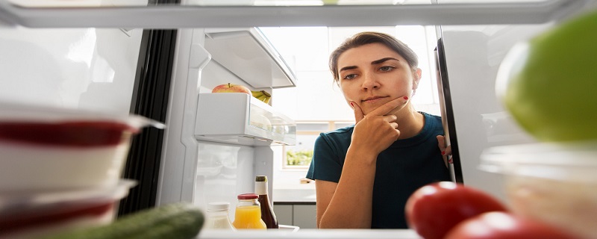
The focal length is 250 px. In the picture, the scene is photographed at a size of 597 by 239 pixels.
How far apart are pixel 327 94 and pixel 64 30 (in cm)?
310

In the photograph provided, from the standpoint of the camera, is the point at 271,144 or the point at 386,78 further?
the point at 271,144

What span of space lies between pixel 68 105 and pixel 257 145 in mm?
945

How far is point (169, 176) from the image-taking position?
70 centimetres

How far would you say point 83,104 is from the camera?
49cm

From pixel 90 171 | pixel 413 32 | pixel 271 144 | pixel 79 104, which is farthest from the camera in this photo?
pixel 413 32

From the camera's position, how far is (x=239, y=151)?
1275 mm

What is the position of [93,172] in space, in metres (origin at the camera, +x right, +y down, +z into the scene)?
(-0.17, 0.04, 0.20)

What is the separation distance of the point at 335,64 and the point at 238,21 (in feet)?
2.51

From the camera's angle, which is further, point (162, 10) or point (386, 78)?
point (386, 78)

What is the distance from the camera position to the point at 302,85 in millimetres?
3400

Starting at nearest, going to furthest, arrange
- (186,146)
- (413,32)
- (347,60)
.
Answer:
1. (186,146)
2. (347,60)
3. (413,32)

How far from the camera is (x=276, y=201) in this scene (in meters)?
2.20

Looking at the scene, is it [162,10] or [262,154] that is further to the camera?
[262,154]

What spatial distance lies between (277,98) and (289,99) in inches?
16.3

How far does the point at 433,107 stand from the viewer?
101 inches

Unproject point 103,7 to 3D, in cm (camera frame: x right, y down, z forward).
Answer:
(-22, -13, 29)

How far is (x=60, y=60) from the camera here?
44cm

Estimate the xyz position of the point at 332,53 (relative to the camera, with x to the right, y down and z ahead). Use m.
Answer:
(0.14, -0.27, 1.01)

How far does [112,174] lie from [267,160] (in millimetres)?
1191

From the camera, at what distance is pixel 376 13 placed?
0.28m

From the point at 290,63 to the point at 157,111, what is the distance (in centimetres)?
79

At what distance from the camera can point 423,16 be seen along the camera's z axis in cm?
28
